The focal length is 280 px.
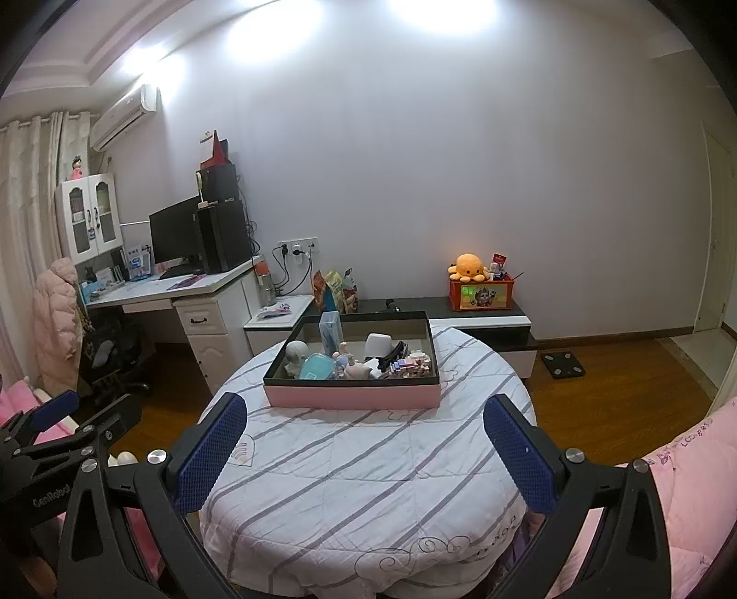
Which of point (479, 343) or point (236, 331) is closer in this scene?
point (479, 343)

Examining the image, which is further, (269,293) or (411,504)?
(269,293)

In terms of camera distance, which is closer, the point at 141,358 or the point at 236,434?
the point at 236,434

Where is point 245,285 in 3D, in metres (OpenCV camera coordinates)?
(-0.641, -0.168, 1.454)

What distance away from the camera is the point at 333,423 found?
402mm

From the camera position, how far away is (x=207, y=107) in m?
1.265

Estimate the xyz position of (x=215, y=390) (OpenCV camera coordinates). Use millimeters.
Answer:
(-867, 437, 1467)

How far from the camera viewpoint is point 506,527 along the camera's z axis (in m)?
0.223

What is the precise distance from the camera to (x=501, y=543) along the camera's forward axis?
0.708 ft

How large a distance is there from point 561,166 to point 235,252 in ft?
6.270

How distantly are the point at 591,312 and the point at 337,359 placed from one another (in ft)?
6.122

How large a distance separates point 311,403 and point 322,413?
2.4 centimetres

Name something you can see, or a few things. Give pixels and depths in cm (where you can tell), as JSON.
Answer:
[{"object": "white cube", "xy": [379, 343], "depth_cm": 50.4}, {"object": "teal case", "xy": [318, 367], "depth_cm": 45.3}, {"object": "scale", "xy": [563, 364], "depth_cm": 141.2}, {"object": "striped white quilt", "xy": [369, 470], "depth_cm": 31.7}, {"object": "tall clear blue box", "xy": [330, 332]}]

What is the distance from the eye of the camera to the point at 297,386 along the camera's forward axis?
16.70 inches

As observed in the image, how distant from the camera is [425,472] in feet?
1.000

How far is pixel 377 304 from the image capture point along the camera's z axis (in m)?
1.553

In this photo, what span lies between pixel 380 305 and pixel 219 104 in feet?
5.444

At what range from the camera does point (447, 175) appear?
1.309 meters
